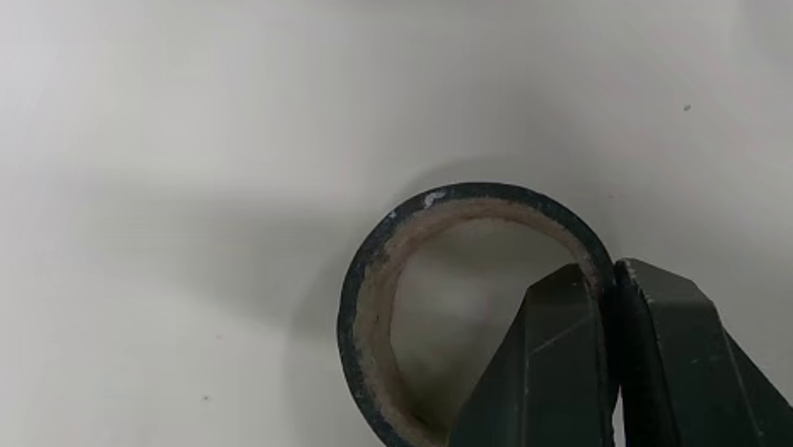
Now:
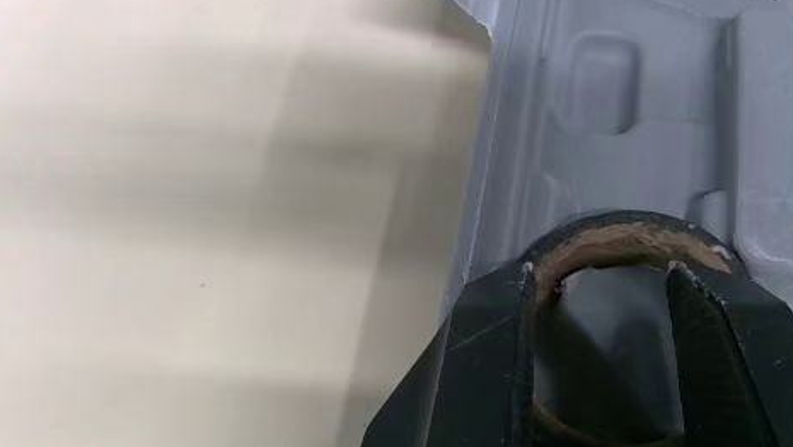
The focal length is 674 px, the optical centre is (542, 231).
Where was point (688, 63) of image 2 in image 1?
out of view
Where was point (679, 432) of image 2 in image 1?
on the gripper
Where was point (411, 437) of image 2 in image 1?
on the gripper
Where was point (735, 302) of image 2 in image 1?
on the gripper
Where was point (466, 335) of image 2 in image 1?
on the gripper
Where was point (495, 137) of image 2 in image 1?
moved
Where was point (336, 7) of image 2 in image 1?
out of view
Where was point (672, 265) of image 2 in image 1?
on the gripper
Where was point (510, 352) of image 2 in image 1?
on the gripper
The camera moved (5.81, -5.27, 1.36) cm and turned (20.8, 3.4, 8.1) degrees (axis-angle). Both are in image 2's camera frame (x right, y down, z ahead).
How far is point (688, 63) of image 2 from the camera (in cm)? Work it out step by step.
Match in image 1: out of view, so can't triangulate
Depth by eye ≈ 12.7 cm
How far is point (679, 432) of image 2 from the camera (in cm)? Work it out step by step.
Match in image 1: it moves with the camera, so can't triangulate
Depth by eye ≈ 9.7 cm
